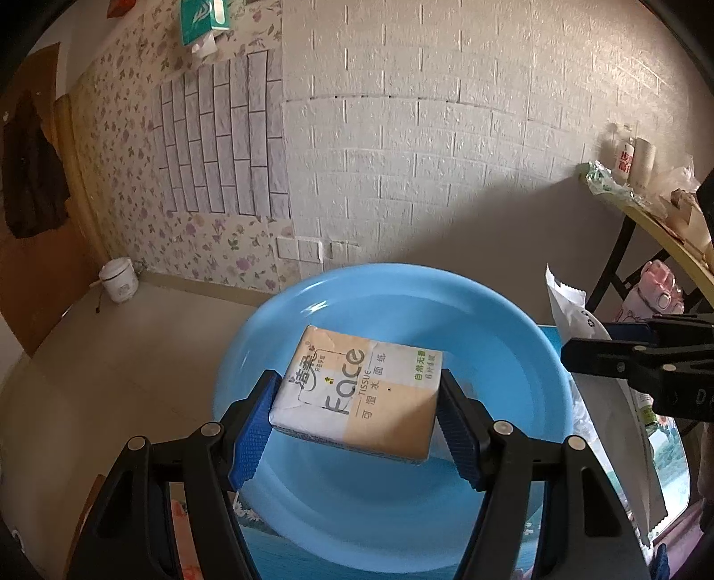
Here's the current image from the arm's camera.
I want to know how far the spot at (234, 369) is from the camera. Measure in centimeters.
16.8
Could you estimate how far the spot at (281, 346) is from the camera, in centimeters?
21.7
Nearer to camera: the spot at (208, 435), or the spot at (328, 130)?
spot at (208, 435)
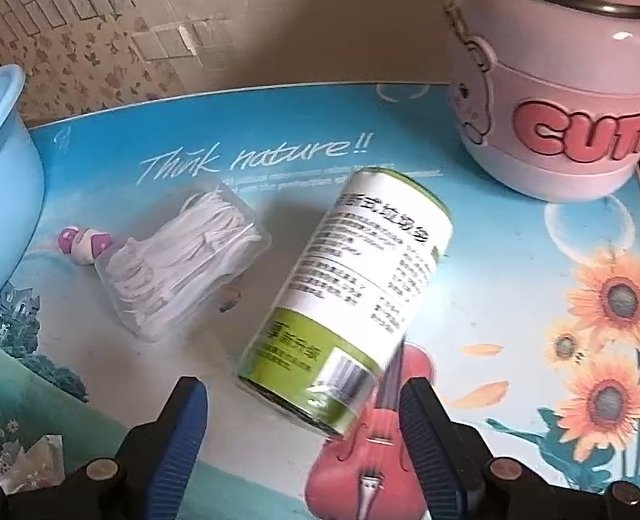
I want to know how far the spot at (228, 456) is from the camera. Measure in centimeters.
15.6
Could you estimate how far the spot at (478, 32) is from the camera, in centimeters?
14.0
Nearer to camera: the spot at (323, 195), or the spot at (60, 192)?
spot at (323, 195)
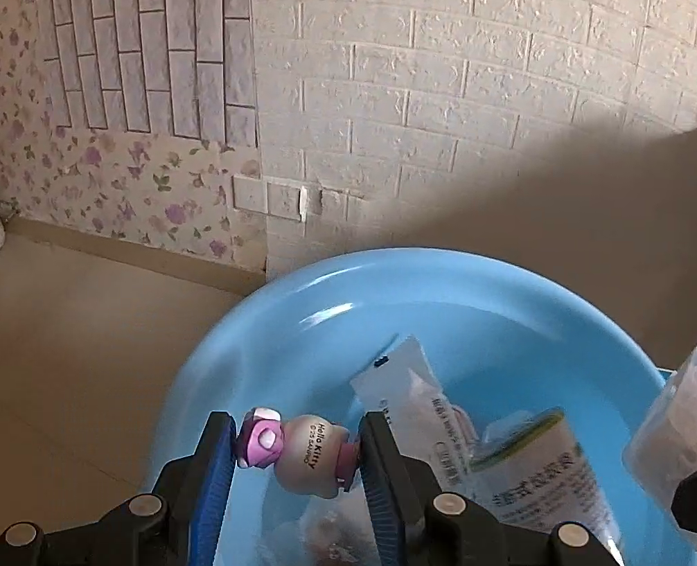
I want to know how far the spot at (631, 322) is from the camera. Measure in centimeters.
81.8
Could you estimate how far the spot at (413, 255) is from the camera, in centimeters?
24.5
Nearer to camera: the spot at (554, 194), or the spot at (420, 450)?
spot at (420, 450)
